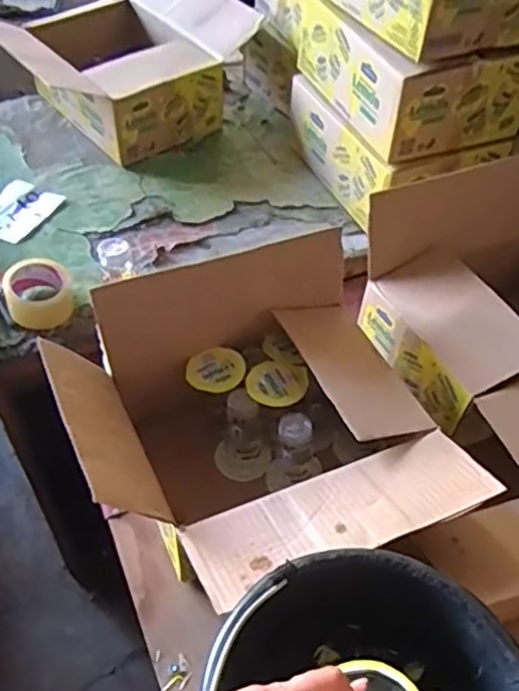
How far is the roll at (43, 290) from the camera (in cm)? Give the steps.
Opposite edges: (38, 257), (38, 332)
True size ≈ 11.3 cm
Apparent size = 332 − 257 = 75 px
Focal length ≈ 640 px
Depth = focal length × true size ÷ apparent size = 640 × 11.3 ÷ 75 = 96.4 cm
